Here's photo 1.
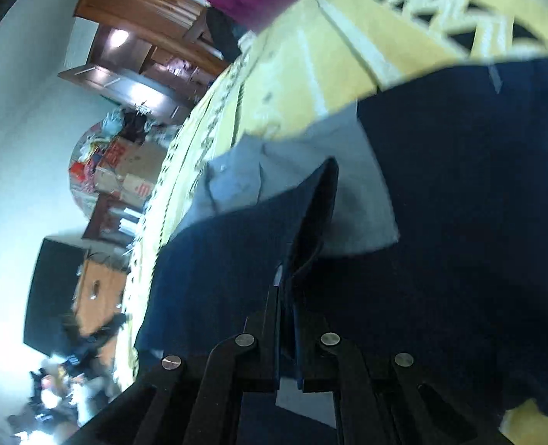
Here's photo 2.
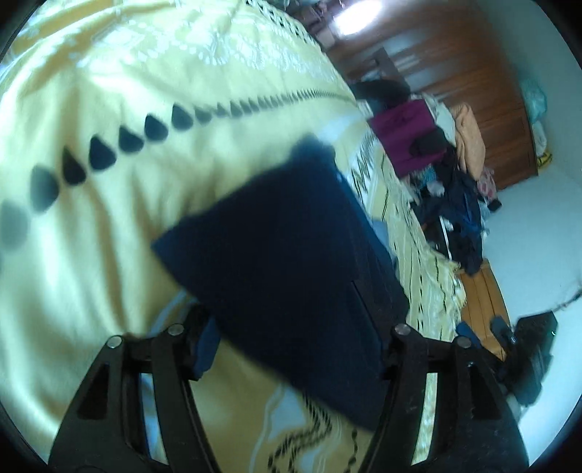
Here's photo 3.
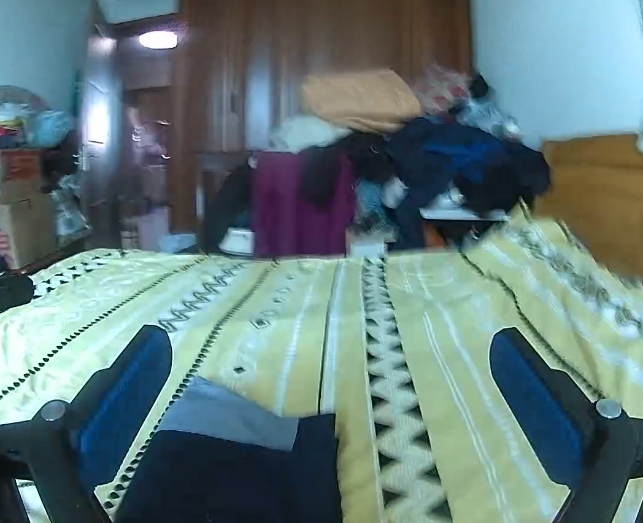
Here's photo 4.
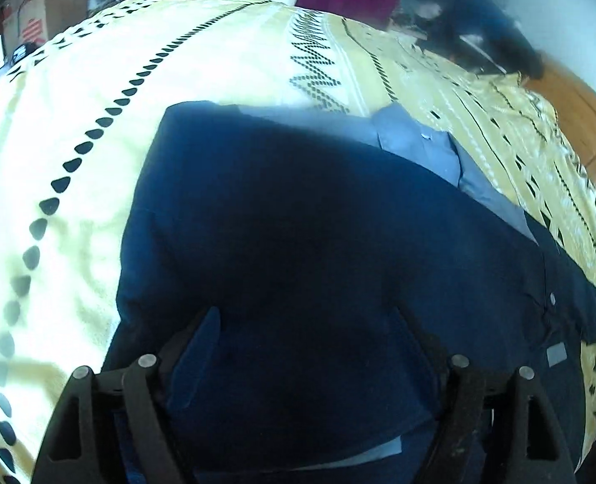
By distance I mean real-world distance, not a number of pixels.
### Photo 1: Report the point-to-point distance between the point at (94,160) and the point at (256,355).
2.3 metres

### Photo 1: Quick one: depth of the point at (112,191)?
1.7 metres

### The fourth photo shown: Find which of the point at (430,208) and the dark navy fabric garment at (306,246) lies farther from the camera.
The point at (430,208)

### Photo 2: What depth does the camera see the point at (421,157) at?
1.2 metres

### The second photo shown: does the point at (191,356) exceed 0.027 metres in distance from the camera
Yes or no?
Yes

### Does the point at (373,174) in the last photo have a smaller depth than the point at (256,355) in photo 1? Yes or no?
No

